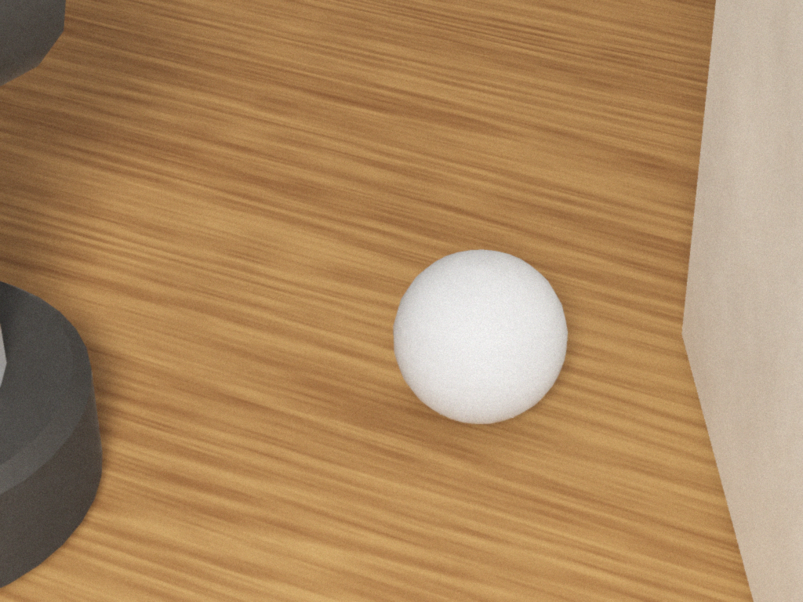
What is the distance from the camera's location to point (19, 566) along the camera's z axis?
45.9cm

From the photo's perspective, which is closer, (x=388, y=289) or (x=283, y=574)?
(x=283, y=574)

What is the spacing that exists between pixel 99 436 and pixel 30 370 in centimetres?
2.7

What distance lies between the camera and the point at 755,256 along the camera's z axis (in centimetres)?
44.0

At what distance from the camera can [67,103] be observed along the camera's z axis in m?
0.631

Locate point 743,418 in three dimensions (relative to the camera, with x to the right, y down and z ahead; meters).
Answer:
(0.079, 0.027, 0.459)

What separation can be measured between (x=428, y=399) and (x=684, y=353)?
3.10 inches

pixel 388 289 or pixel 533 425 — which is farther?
pixel 388 289

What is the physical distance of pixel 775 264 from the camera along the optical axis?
421 mm

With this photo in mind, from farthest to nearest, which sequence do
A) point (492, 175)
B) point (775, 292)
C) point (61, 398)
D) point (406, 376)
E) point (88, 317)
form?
point (492, 175), point (88, 317), point (406, 376), point (61, 398), point (775, 292)

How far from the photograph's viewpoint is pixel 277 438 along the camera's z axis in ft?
1.656

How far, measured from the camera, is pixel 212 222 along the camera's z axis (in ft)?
1.900

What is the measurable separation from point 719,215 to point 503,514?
0.089 meters

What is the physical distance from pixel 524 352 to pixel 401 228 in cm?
10.4

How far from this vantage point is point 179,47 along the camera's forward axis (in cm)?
65.8

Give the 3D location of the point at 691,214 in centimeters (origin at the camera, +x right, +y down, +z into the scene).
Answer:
(8.4, -2.5, 58.1)

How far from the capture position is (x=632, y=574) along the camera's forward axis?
0.466 m
